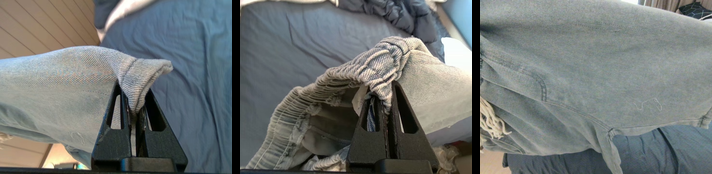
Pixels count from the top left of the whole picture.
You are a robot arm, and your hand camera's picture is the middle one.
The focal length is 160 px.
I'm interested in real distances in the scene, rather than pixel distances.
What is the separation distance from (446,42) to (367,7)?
3.023 ft

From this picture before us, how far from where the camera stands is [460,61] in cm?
132.2

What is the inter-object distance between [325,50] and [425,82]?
0.683m

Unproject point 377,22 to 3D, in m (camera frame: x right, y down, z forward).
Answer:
(0.154, -0.456, 1.093)

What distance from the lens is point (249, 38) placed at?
0.651 m

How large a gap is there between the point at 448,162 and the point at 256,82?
1597mm

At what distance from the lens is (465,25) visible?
5.021ft

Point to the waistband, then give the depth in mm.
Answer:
(382, 65), 117 mm

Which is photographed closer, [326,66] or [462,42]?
[326,66]

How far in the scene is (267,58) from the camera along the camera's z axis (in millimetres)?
635

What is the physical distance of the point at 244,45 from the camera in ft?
2.080

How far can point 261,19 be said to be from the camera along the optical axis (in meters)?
0.710

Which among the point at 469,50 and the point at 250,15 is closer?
the point at 250,15

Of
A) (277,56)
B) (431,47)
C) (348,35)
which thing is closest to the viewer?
(277,56)

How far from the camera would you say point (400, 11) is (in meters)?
1.157

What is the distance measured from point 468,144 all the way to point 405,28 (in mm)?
1107

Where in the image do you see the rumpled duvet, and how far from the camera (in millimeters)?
(408, 16), 1161 millimeters

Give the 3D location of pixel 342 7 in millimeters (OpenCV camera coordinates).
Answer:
(-78, -485, 974)

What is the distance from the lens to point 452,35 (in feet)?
5.407
